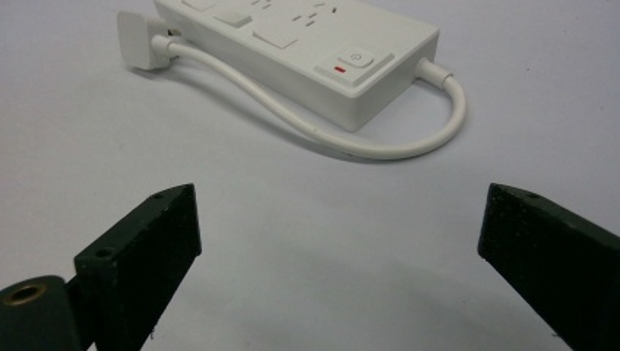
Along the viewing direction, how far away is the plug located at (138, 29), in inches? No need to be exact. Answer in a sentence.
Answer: Seen from the camera, the plug located at (138, 29) lies at a depth of 8 inches.
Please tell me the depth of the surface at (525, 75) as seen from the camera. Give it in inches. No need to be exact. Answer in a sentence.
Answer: The surface at (525, 75) lies at roughly 8 inches from the camera.
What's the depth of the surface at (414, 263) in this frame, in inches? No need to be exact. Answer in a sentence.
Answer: In this image, the depth of the surface at (414, 263) is roughly 5 inches.
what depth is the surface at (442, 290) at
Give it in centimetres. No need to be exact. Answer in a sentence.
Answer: The camera is separated from the surface at (442, 290) by 12 centimetres.
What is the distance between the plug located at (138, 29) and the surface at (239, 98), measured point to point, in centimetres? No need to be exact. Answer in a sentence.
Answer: The vector from the plug located at (138, 29) to the surface at (239, 98) has a length of 8 centimetres.
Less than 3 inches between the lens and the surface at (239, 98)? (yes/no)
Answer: No
